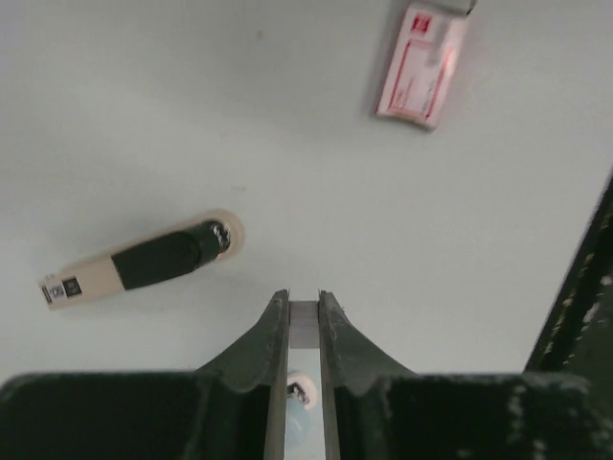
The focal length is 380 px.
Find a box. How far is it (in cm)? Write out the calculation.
Pixel: (433, 29)
Endpoints: (395, 49), (455, 67)
Apparent size = sqrt((455 - 395)^2 + (67 - 49)^2) = 63 px
True size: about 3.8 cm
Depth = focal length * true size / apparent size = 380 * 3.8 / 63 = 22.9 cm
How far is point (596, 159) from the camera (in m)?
0.23
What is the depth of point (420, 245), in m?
0.26
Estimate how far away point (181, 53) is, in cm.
25.2
